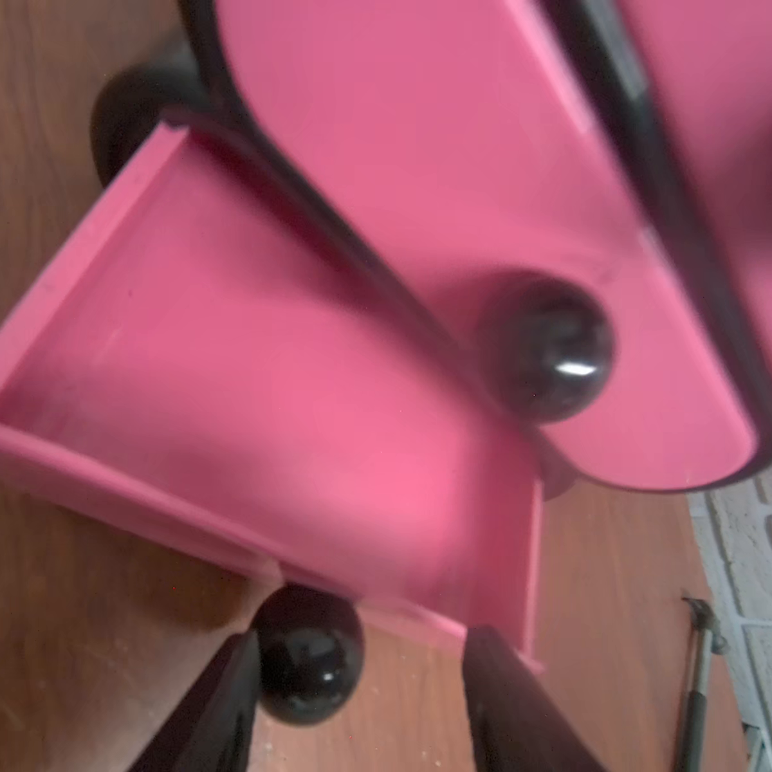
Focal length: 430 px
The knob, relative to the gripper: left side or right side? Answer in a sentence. The side of the gripper that the knob is on is the left.
